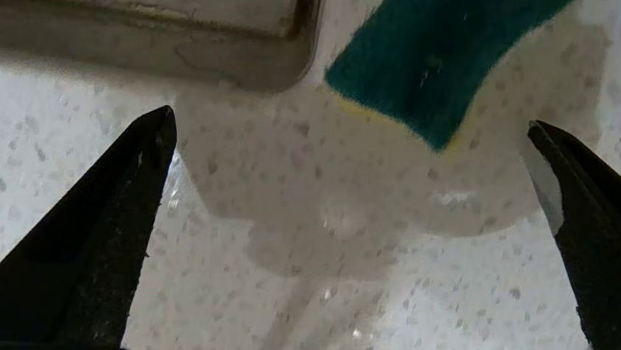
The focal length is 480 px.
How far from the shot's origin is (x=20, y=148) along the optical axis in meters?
0.141

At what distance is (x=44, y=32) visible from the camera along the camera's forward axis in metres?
0.137

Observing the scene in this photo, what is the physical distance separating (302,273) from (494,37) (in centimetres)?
8.8

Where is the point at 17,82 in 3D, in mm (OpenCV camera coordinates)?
(-85, -27, 136)

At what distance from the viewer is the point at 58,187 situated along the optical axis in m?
0.144

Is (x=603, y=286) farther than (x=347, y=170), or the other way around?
(x=347, y=170)

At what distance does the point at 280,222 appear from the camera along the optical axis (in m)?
0.147

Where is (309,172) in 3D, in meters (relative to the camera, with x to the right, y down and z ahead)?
(0.000, -0.001, 0.143)

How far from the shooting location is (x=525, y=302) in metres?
0.153

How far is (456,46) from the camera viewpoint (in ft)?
0.362

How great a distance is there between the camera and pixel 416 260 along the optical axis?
0.491 ft

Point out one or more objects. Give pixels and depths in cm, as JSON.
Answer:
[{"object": "speckled counter", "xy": [18, 177], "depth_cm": 14.4}]

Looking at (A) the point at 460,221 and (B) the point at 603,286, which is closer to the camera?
(B) the point at 603,286

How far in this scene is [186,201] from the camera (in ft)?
0.477

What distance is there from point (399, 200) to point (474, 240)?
0.089 ft

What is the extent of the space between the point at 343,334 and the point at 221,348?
1.59 inches

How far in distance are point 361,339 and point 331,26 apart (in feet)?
0.325

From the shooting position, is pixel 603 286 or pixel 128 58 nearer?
pixel 603 286
